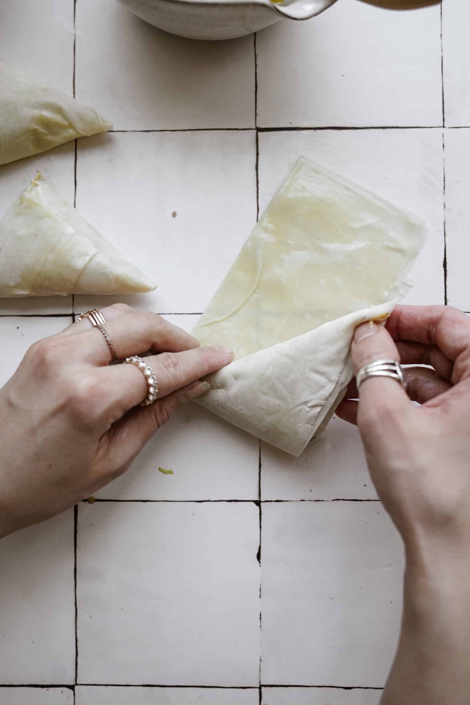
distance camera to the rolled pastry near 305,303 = 0.35 m
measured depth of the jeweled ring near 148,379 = 0.31 m
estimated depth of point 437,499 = 0.27 m
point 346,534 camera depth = 0.36 m
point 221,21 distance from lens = 0.32 m
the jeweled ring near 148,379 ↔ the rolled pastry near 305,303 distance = 0.09 m
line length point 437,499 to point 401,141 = 0.20 m
